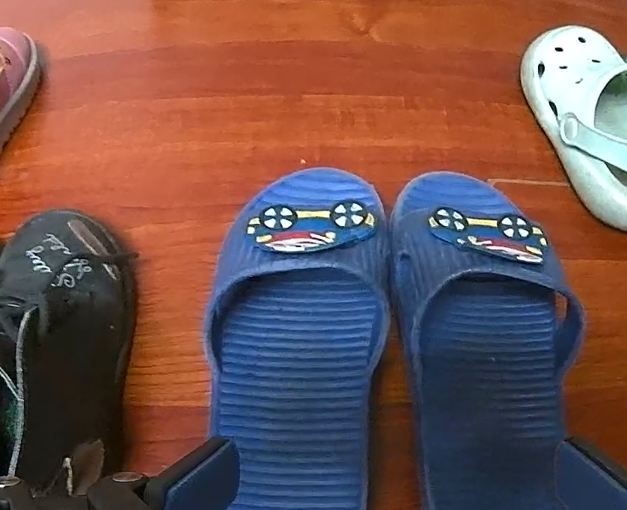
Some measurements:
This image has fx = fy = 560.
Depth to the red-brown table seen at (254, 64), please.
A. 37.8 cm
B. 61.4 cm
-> A
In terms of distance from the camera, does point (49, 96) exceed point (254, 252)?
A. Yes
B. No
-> A
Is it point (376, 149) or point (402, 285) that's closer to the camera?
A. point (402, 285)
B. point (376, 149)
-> A
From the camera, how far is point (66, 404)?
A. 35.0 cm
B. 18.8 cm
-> B
